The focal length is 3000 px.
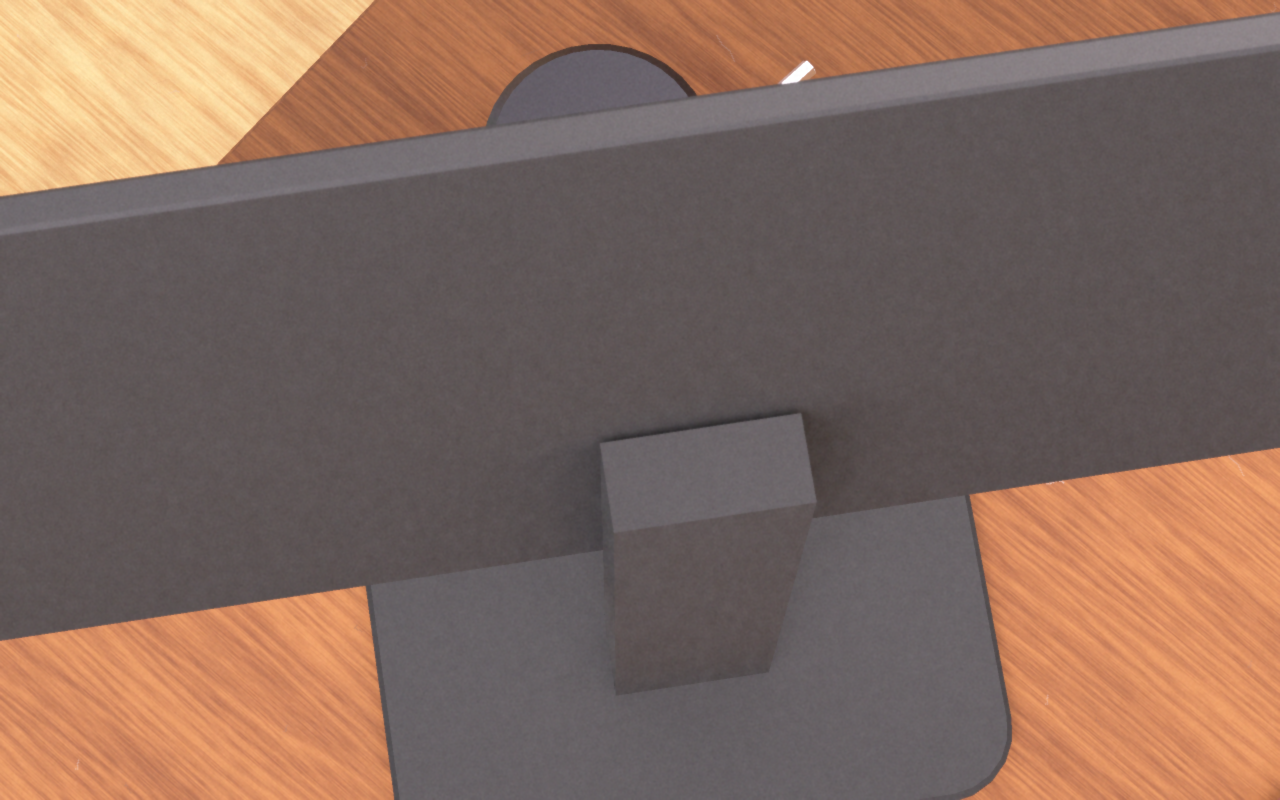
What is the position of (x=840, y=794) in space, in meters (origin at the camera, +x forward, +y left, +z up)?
(1.053, -0.070, -0.139)

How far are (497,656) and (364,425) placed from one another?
0.319 meters

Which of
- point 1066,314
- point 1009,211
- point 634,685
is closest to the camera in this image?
point 1009,211

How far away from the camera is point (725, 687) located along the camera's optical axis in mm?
1063

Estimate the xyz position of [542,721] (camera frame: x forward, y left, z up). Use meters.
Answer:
(1.059, 0.034, -0.114)

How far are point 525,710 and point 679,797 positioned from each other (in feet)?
0.205

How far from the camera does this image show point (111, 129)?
204.9 cm

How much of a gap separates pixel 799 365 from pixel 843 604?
0.316m

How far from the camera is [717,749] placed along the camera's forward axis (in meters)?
1.057

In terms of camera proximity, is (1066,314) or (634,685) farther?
(634,685)

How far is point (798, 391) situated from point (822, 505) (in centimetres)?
14.7

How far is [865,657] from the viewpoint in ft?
3.498

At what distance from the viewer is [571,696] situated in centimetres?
106.2

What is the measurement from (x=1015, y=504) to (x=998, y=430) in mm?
222

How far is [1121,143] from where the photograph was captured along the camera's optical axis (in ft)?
2.076

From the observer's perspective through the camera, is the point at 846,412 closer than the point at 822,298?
No

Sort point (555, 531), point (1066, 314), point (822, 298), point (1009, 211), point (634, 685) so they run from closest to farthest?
point (1009, 211)
point (822, 298)
point (1066, 314)
point (555, 531)
point (634, 685)

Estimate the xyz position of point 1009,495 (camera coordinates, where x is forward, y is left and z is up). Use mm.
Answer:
(1092, -135, -35)

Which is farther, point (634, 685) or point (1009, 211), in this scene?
point (634, 685)

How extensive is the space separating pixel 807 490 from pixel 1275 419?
0.188 metres

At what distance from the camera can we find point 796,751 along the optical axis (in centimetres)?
105.7

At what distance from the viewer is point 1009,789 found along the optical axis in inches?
41.90

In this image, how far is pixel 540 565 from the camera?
107.4 cm
